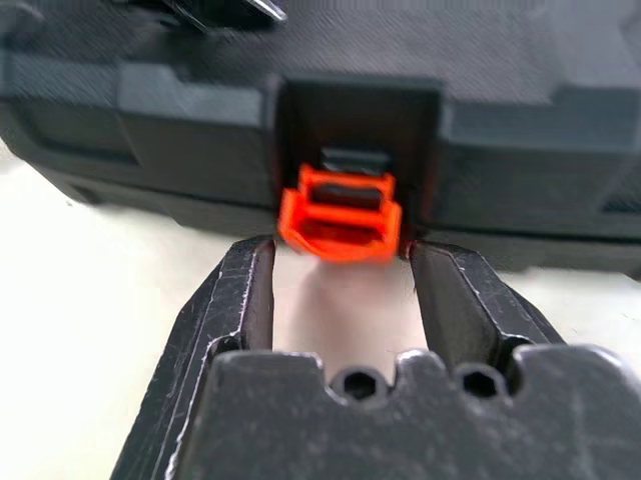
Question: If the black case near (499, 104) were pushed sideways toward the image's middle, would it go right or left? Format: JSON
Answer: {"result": "left"}

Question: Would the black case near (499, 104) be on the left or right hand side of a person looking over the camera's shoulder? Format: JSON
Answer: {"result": "right"}

